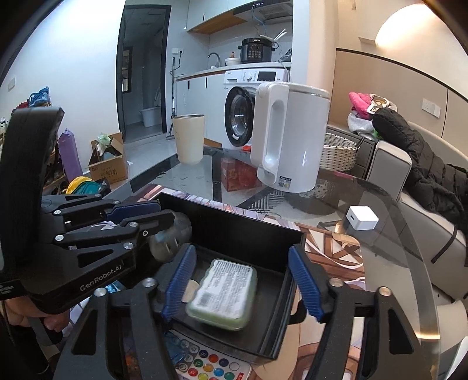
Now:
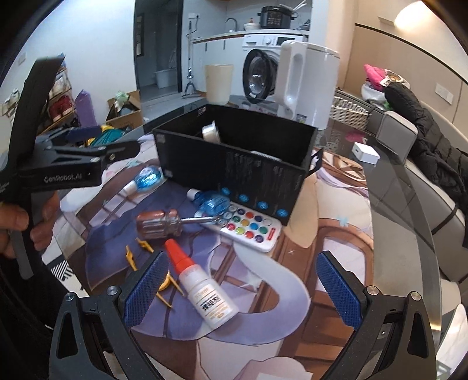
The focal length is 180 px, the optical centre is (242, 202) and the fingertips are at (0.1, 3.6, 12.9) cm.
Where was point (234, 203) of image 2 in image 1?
[196, 342]
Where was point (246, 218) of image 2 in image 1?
[209, 363]
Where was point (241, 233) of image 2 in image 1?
[204, 379]
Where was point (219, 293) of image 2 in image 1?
out of view
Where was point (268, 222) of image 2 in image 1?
[235, 366]
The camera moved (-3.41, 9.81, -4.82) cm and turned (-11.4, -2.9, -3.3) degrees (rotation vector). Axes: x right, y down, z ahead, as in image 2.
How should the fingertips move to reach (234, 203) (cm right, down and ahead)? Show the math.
In image 1: (196, 342)
Lens distortion: too large to triangulate
Depth ≈ 19.8 cm
Right of the camera = (x - centre x) * depth / focal length = (234 - 242) * 19.8 / 180 = -0.9 cm
Down from the camera = (y - centre y) * depth / focal length = (203 - 202) * 19.8 / 180 = 0.1 cm
From the fingertips = (right, down, depth) - fingertips = (-0.9, 0.1, 19.8) - (0.1, 3.6, 12.9) = (-1.0, -3.5, 6.9) cm
Between the fingers? no
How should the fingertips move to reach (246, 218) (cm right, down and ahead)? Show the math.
In image 1: (209, 363)
Lens distortion: too large to triangulate
Depth ≈ 18.3 cm
Right of the camera = (x - centre x) * depth / focal length = (246 - 242) * 18.3 / 180 = 0.4 cm
Down from the camera = (y - centre y) * depth / focal length = (218 - 202) * 18.3 / 180 = 1.6 cm
From the fingertips = (right, down, depth) - fingertips = (0.4, 1.6, 18.3) - (0.1, 3.6, 12.9) = (0.3, -2.0, 5.4) cm
Between the fingers? no
